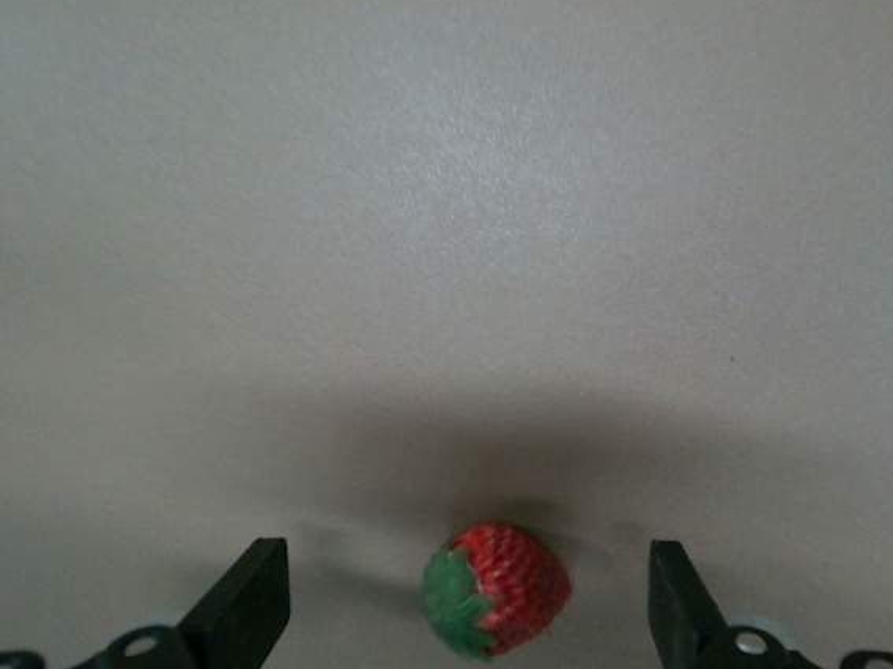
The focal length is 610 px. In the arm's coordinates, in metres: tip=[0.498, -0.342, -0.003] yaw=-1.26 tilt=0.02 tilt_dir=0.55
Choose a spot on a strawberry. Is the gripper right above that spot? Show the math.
Strawberry: at (496, 587)
Going straight down, the gripper lands at: (470, 553)
Offset right in the image ≈ 0.008 m
Offset up in the image ≈ -0.002 m
Image right, in the arm's axes = (cos(yaw), sin(yaw)) = (cos(-1.26), sin(-1.26)) = (0.306, -0.952)
Image up, in the arm's axes = (-sin(yaw), cos(yaw)) = (0.952, 0.306)
Move = offset right × image right + offset up × image up = 0.008 × (0.306, -0.952) + (-0.002) × (0.952, 0.306) = (0.001, -0.008) m
Target = tip + move = (0.498, -0.342) + (0.001, -0.008) = (0.499, -0.350) m
Distance to move = √(0.001² + (-0.008)²) = 0.008 m
Lined up (within 0.02 m)? 0.008 < 0.02, so yes
